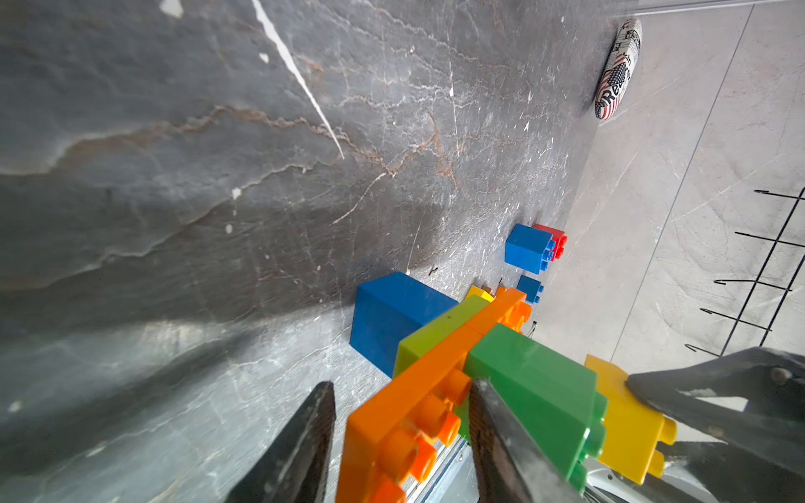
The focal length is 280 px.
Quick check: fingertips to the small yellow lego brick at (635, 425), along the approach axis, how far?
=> 1.0 cm
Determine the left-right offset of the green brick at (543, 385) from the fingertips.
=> right: 4.5 cm
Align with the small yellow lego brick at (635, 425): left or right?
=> right
